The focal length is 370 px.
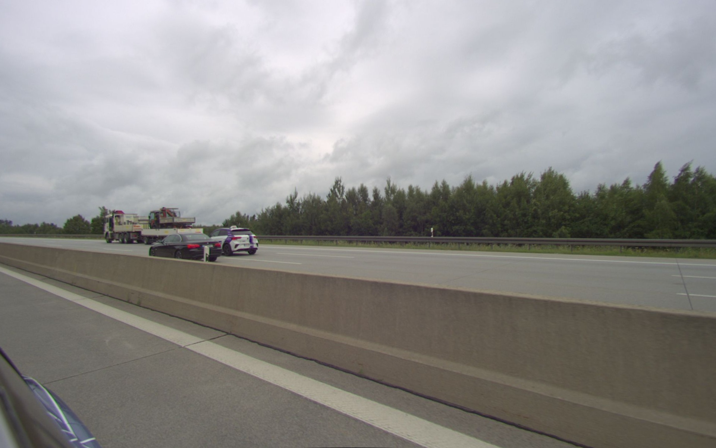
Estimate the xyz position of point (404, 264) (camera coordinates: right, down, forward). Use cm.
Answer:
(209, 164, 1490)

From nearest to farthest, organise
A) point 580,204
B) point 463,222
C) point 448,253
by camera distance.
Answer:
point 448,253
point 580,204
point 463,222

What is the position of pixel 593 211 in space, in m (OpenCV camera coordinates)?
(30.36, -1.43, 46.88)

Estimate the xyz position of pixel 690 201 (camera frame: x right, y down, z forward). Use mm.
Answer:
(37683, -2333, 41462)

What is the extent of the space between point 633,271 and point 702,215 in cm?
4112

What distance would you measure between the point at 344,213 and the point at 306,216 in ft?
29.7

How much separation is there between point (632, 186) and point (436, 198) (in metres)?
26.7

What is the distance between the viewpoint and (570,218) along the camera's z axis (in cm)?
4751

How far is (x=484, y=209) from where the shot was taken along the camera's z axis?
53421mm

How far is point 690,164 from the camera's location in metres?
42.3

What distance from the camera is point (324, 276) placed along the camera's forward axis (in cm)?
1173

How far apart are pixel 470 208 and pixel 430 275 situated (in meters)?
46.8

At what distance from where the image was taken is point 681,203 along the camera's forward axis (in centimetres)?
4168

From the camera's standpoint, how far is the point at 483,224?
2125 inches

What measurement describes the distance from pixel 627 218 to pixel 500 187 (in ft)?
50.4

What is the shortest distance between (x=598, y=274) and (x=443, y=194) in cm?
5287

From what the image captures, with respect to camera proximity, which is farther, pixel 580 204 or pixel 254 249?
pixel 580 204

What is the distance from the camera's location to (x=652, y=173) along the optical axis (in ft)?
142

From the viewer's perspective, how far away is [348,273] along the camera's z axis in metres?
12.1

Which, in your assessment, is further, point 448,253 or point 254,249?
point 448,253

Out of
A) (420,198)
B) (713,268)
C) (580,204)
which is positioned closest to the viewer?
(713,268)

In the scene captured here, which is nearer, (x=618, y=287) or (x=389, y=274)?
(x=618, y=287)

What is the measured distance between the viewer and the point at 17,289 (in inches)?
375
